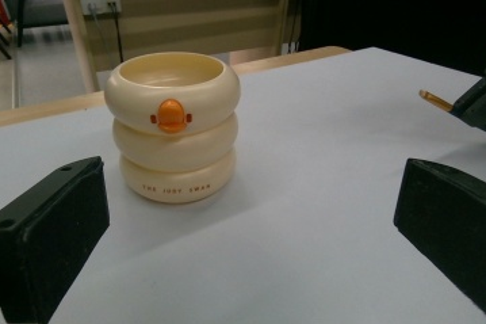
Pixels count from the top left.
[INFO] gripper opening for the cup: 0.10 m
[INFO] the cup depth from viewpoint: 0.19 m
